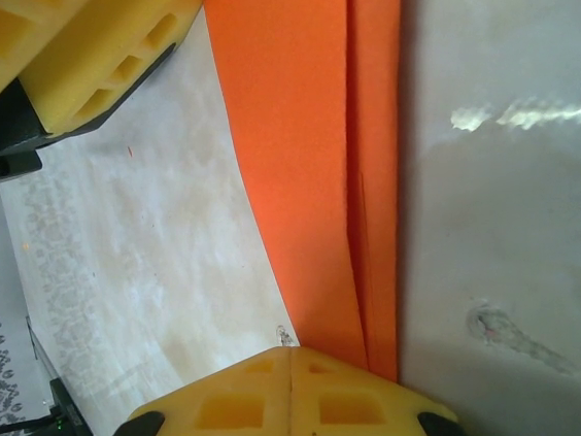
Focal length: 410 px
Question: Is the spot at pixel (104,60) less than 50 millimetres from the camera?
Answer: No.

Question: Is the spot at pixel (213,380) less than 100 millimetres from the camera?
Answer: Yes.

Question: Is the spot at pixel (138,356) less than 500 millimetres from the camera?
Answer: Yes.

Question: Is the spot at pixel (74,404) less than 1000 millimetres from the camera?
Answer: Yes.

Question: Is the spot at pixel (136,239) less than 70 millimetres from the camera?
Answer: No.

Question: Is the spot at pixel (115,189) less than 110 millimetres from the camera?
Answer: No.

